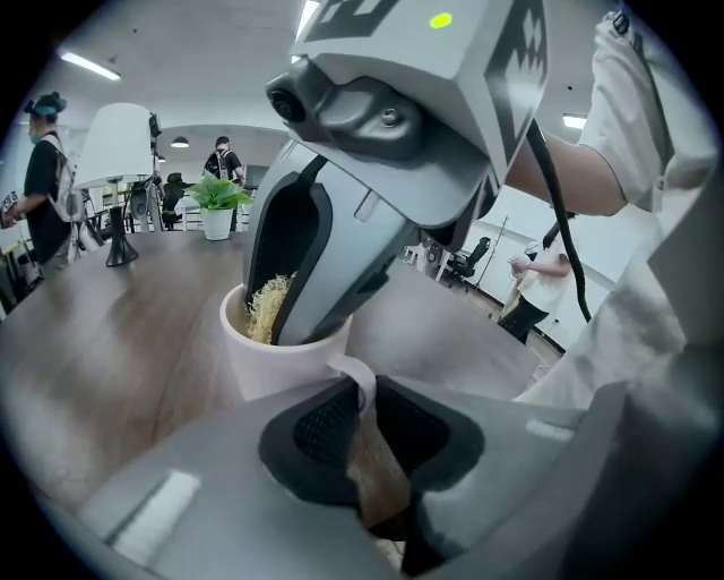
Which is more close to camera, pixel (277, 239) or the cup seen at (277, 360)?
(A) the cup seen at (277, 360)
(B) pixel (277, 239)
(A) the cup seen at (277, 360)
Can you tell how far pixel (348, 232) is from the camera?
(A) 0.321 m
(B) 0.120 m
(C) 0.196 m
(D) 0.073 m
(D) 0.073 m
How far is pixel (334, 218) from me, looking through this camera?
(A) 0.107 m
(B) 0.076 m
(B) 0.076 m
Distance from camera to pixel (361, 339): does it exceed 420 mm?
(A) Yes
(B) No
(B) No
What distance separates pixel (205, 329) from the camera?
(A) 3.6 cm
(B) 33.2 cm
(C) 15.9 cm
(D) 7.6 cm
(C) 15.9 cm
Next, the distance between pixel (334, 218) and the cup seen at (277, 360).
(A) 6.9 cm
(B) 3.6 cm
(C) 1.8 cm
(A) 6.9 cm
